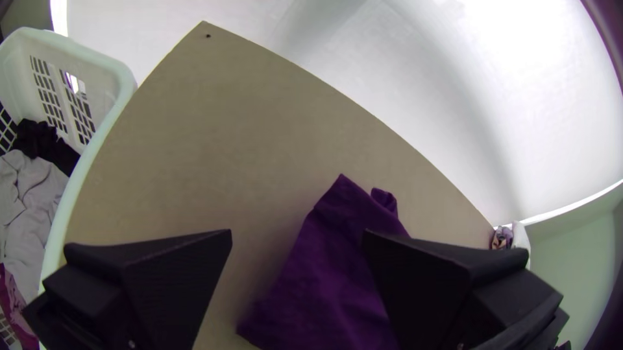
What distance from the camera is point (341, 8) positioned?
8.94 inches

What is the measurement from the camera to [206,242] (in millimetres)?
79

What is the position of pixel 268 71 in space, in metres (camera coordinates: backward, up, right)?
(-0.233, 0.123, -0.031)

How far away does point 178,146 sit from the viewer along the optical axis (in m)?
0.163

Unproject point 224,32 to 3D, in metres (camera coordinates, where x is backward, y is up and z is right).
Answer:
(-0.221, 0.180, -0.087)

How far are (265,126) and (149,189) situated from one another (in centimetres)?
12.0

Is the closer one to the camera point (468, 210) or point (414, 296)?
point (414, 296)

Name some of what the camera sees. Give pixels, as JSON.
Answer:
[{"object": "white basket", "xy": [107, 65]}]

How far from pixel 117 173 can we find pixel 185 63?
0.416ft

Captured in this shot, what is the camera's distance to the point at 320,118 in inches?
9.84

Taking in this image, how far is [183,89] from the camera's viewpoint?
0.177 m

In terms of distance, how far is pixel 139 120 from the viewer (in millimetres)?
150

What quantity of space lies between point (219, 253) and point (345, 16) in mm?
309

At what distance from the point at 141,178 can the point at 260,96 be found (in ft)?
0.461

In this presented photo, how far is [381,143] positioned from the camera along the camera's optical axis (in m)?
0.298

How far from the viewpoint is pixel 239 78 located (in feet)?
0.693

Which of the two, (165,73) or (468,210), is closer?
(165,73)
